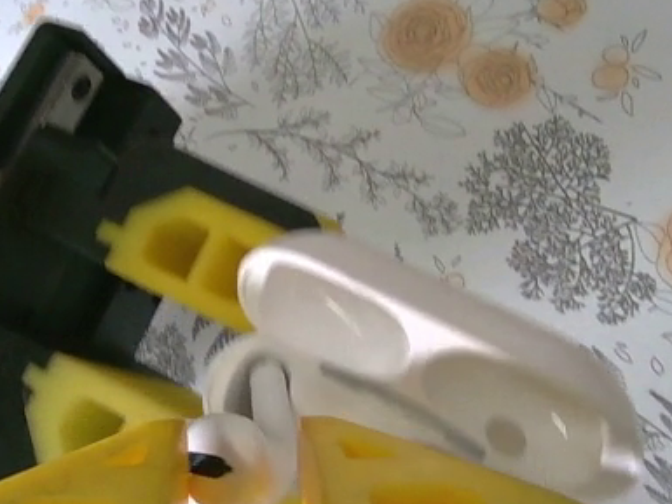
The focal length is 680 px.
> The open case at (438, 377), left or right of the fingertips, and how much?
right: 2.7 cm
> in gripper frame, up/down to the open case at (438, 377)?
up: 0.8 cm
